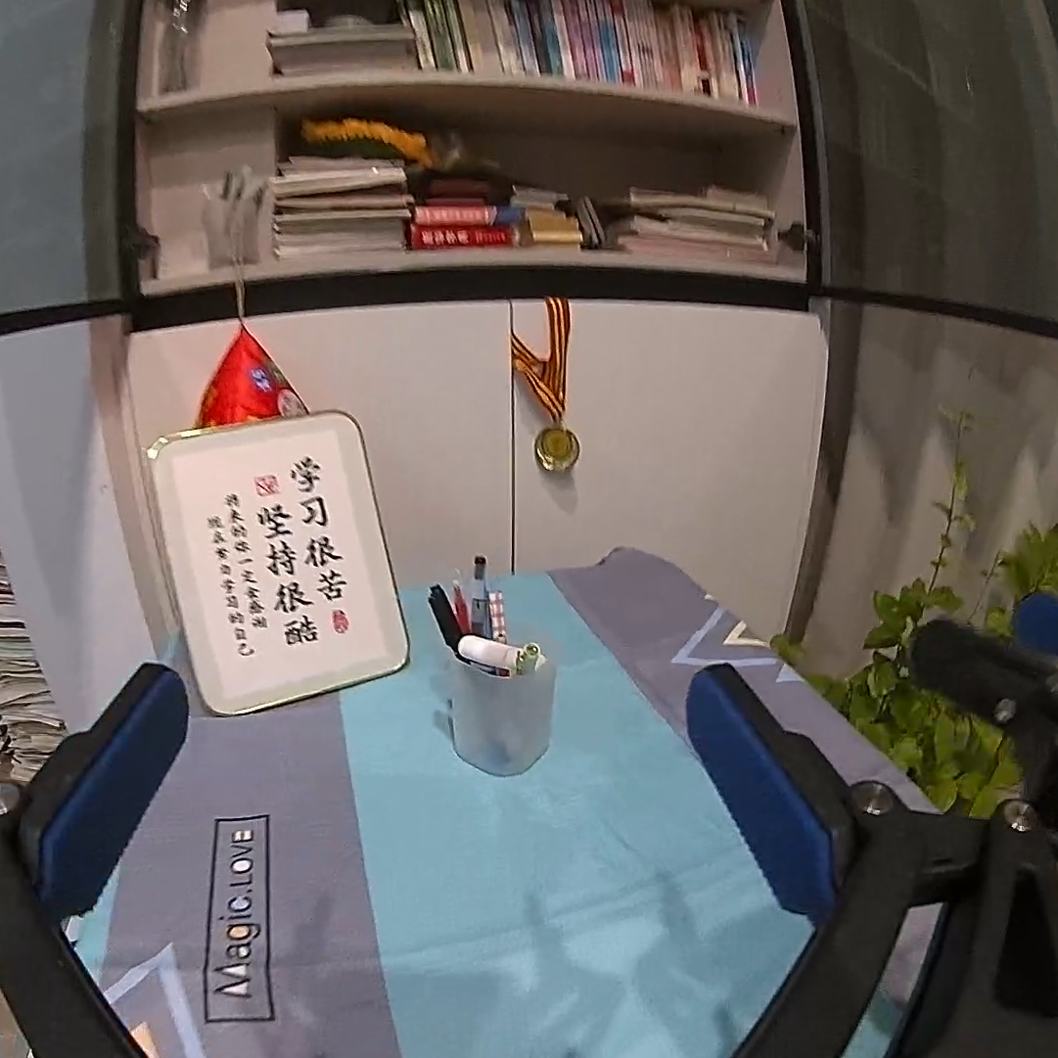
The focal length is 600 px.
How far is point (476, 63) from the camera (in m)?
0.761
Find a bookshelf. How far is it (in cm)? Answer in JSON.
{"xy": [601, 139], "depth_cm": 93.7}
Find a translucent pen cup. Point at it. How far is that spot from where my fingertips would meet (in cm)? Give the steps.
Where the fingertips would meet: pixel (443, 654), depth ≈ 13.1 cm
Translucent pen cup: pixel (498, 713), depth ≈ 38.5 cm
Forward = object depth − fingertip depth = 38.5 − 13.1 = 25.4 cm
Right of the fingertips ≈ 3.7 cm
Down from the fingertips ≈ 11.1 cm
Total distance = √(forward² + right² + down²) = √(25.4² + 3.7² + 11.1²) = 28.0 cm
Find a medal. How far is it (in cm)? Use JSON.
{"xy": [558, 448], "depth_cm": 80.5}
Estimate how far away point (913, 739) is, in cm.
51.8
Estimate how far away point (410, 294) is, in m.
0.757
